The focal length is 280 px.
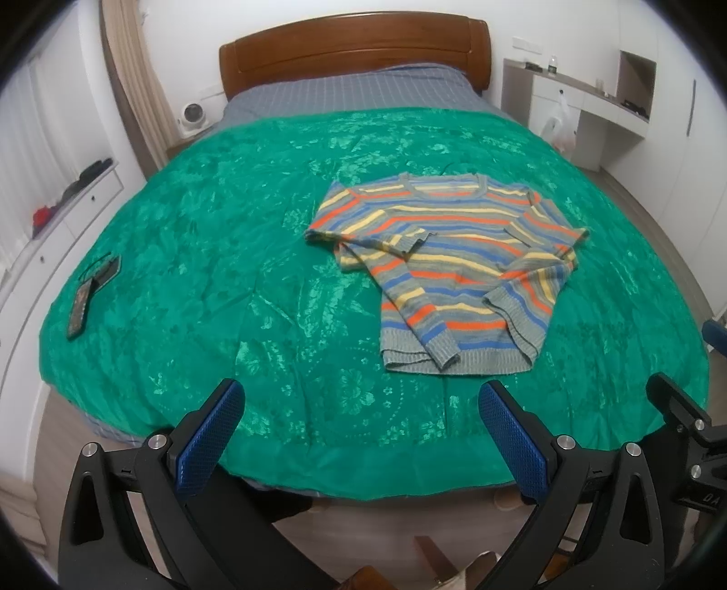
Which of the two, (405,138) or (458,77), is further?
(458,77)

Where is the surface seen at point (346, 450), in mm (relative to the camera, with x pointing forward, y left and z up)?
(246, 13, -147)

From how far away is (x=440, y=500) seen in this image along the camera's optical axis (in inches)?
22.30

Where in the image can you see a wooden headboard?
(355, 50)

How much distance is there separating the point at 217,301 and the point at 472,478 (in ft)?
1.231

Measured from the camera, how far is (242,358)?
29.3 centimetres

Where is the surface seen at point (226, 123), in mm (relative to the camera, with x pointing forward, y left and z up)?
(1143, 709, 941)

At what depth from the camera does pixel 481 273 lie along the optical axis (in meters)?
0.320

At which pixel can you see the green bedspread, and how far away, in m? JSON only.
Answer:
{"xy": [227, 254], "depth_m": 0.411}

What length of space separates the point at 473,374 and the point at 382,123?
0.861 metres

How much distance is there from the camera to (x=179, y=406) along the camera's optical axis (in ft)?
0.846

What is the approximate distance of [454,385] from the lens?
25.9cm

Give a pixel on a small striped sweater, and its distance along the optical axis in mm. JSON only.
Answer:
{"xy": [450, 259], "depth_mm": 335}

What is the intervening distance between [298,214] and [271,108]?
3.792 feet

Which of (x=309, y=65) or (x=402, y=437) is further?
(x=309, y=65)

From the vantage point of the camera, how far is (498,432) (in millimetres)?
87

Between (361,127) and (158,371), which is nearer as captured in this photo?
(158,371)

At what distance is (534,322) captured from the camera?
0.273 meters

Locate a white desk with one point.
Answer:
[586,109]

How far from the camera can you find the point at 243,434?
9.92 inches

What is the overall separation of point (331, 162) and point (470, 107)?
86.0 cm
